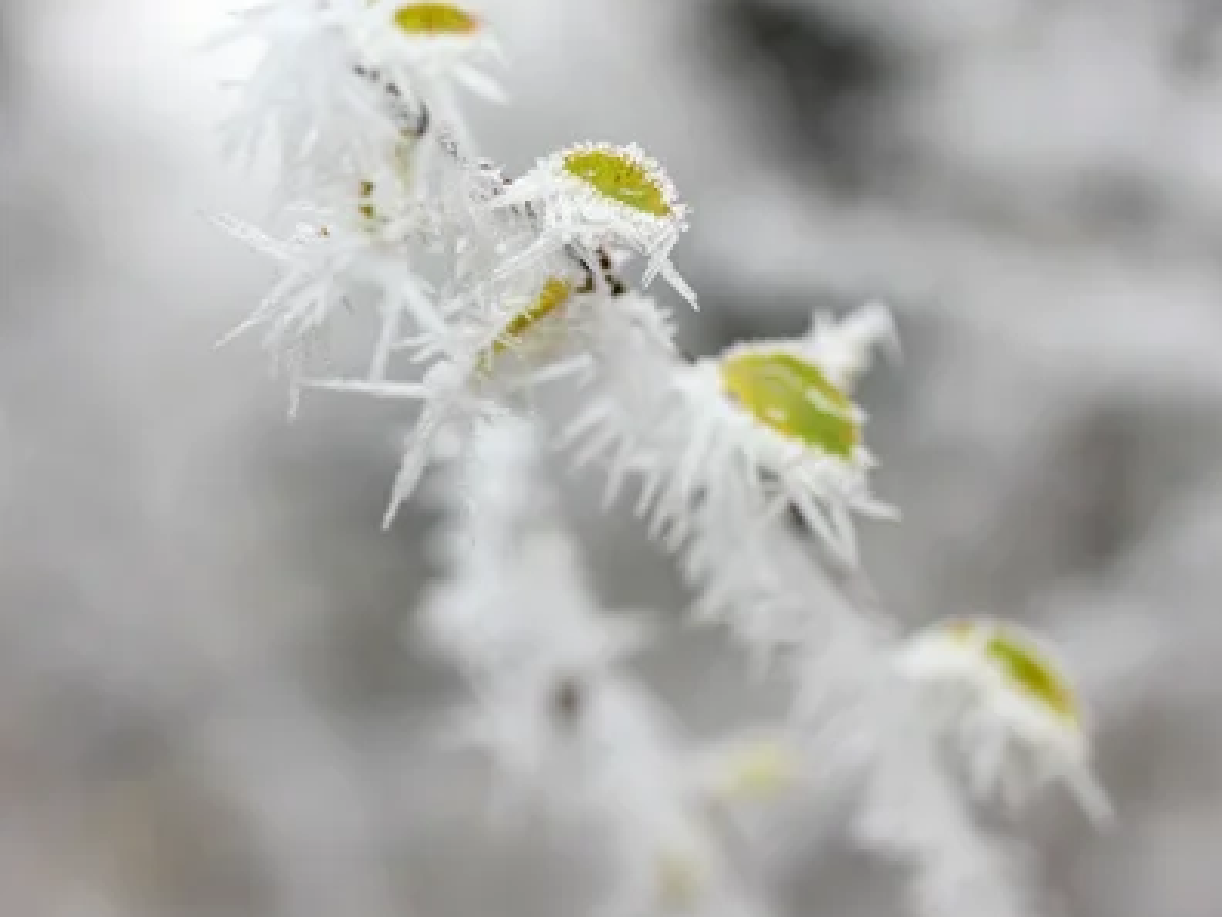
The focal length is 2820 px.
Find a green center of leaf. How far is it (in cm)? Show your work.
Pixel: (794, 399)
Opposite edges: (726, 359), (859, 443)
Apparent size = √((859 - 726)² + (443 - 359)²) = 157 px
Actual size ≈ 1.1 cm
Distance from the camera = focal length × actual size / apparent size = 2820 × 1.1 / 157 = 19.8 cm
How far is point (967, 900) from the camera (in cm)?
23.4
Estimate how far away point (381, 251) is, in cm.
18.8
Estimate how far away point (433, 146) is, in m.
0.18
